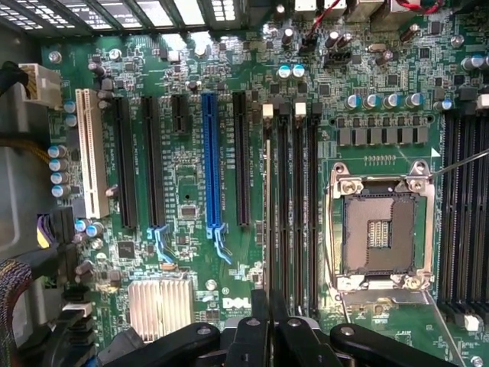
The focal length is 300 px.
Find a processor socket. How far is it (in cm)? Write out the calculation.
Position in the image: (380, 232)
Opposite edges: (377, 176), (380, 289)
Size in the image = sqrt((380 - 377)**2 + (289 - 176)**2) = 113 px
Actual size ~ 8.1 cm
Depth = focal length * actual size / size in the image = 300 * 8.1 / 113 = 21.5 cm
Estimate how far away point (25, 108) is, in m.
0.198
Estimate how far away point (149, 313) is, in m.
0.217
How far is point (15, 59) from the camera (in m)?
0.193
